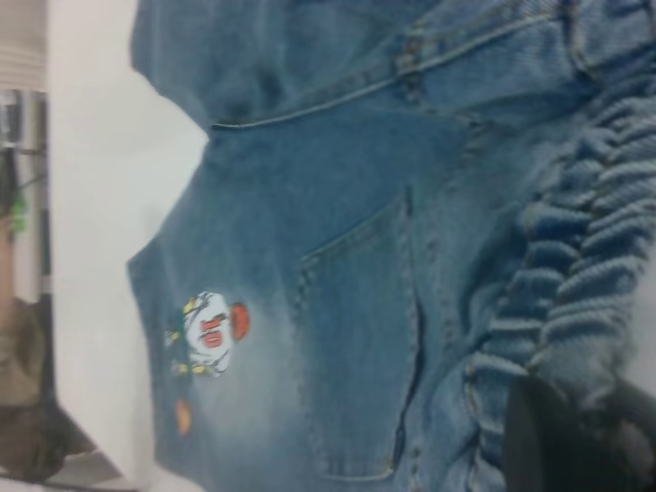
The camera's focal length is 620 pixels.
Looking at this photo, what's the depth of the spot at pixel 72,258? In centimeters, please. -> 73.6 centimetres
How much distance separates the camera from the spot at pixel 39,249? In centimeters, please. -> 157.2 centimetres
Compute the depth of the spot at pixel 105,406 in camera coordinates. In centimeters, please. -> 66.9 centimetres
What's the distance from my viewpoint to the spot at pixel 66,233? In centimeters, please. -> 75.1 centimetres
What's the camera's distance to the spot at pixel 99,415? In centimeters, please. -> 68.8 centimetres
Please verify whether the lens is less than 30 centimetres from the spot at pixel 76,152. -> Nope
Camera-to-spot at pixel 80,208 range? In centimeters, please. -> 69.9 centimetres
